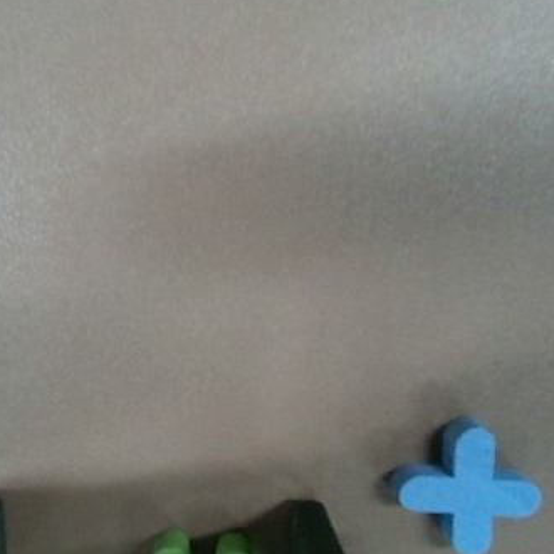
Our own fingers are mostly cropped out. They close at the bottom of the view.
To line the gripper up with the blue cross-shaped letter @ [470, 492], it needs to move 7.1 centimetres to the right.
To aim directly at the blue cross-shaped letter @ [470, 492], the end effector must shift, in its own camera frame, up.
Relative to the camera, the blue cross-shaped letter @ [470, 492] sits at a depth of 13.8 centimetres.
